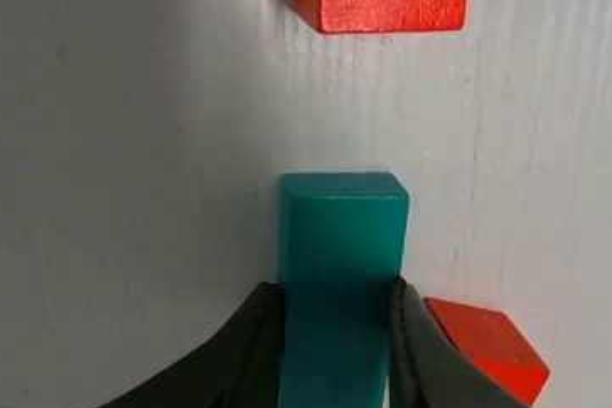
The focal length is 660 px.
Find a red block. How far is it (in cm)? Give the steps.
Location: (488, 339)
Opposite edges: (453, 302), (540, 389)
Apparent span = sqrt((540 - 453)^2 + (389 - 302)^2) = 123 px
Physical span: about 2.9 cm
Distance from the camera = focal length * physical span / apparent span = 660 * 2.9 / 123 = 15.6 cm
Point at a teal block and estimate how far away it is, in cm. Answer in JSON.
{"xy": [341, 221], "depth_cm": 13.2}
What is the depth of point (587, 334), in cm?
18.3
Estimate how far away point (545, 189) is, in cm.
15.8
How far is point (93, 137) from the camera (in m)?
0.12
